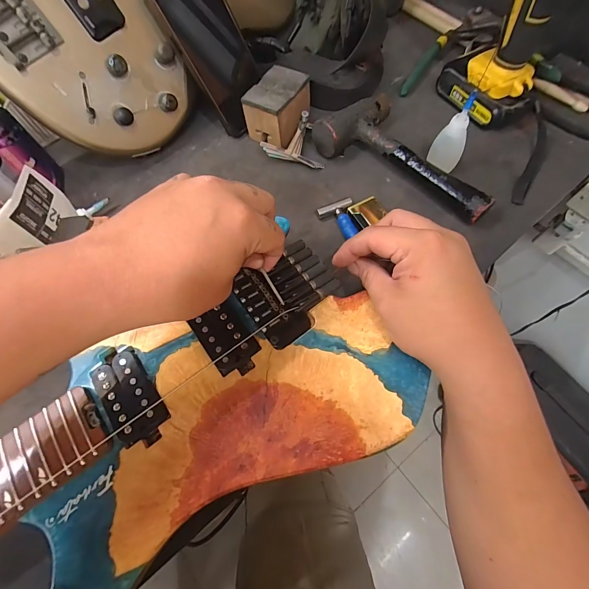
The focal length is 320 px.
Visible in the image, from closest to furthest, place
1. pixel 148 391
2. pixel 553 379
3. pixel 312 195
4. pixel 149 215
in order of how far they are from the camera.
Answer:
pixel 149 215 < pixel 148 391 < pixel 312 195 < pixel 553 379

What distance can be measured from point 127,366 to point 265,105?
0.997 ft

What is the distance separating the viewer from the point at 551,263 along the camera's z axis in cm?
63.7

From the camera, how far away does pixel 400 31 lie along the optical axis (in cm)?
49.6

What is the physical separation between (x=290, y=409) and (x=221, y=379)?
0.191 feet

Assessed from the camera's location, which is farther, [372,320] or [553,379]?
[553,379]

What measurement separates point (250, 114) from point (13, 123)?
24.7 cm

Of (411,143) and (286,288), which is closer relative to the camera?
(286,288)

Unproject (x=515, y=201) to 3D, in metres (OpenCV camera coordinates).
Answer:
(0.244, -0.103, 0.351)

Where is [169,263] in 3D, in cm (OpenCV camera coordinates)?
(-6.9, -1.7, 17.4)

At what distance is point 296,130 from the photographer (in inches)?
15.67

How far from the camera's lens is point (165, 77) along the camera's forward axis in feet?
1.199

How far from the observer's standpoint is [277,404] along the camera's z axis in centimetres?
24.1

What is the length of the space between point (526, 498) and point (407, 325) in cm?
14.6

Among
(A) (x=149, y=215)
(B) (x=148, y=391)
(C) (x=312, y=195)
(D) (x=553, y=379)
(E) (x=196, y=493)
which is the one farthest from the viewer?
(D) (x=553, y=379)

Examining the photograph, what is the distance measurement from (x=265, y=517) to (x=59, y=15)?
2.022ft

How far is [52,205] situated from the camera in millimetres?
302

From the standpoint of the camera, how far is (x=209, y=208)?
185 mm

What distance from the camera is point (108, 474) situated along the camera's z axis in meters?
0.226

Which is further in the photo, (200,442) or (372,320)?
(372,320)

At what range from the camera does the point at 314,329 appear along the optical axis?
0.263 m

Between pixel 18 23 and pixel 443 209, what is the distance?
1.454ft

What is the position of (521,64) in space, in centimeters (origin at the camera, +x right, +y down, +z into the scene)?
(26.0, -26.3, 36.4)
